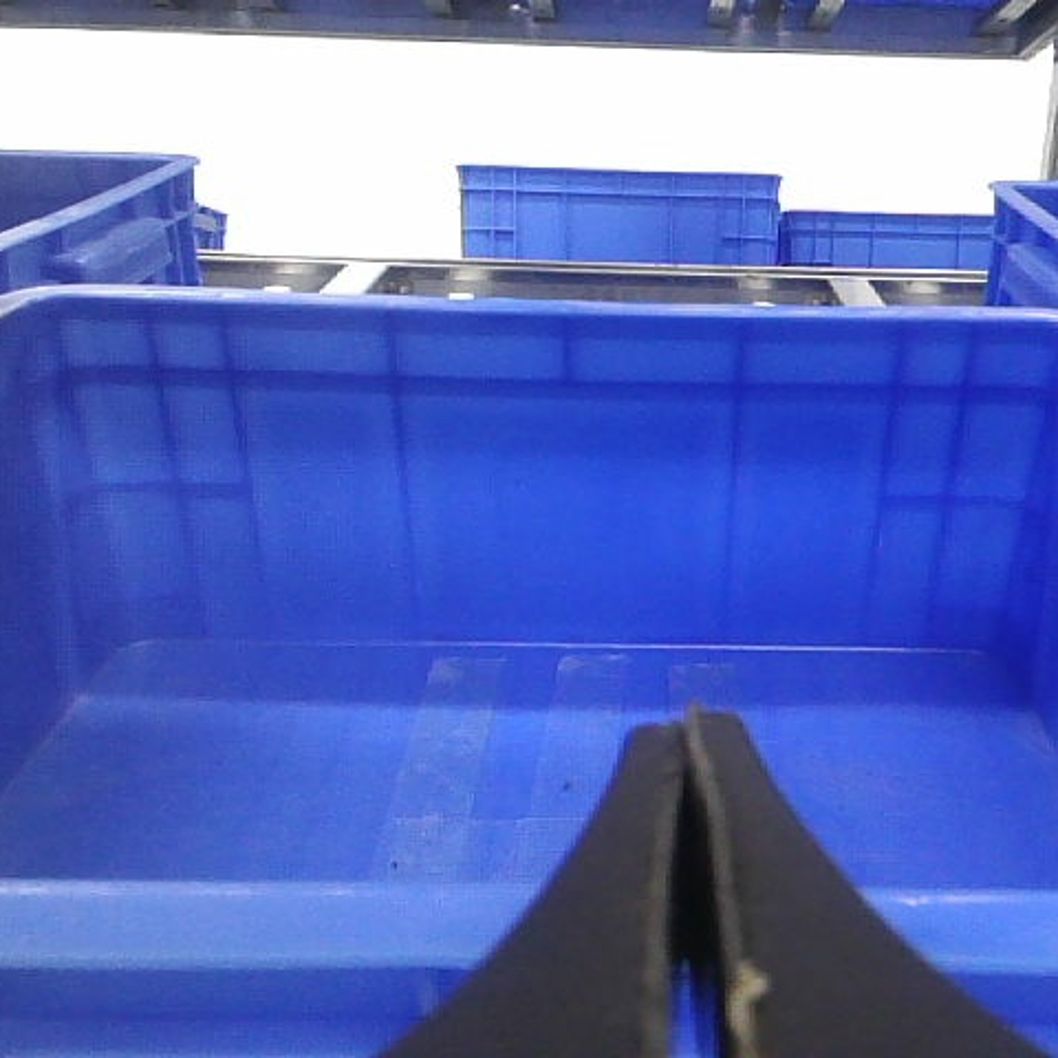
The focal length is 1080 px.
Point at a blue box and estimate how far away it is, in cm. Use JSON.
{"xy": [536, 214], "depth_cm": 112.9}
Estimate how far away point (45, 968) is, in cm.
15.2
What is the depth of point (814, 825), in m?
0.37
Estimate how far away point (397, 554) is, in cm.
44.6
